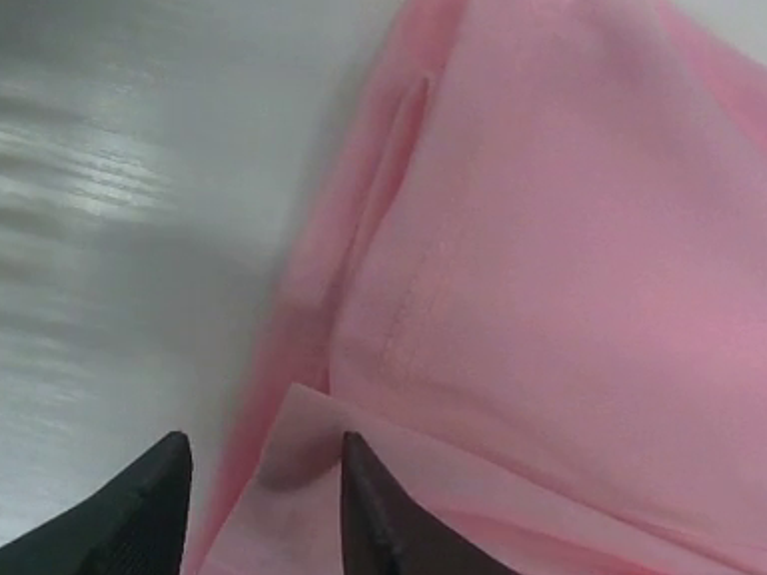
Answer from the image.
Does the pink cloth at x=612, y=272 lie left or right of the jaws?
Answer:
Right, judging by the image.
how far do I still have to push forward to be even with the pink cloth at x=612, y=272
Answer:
0.046 m forward.
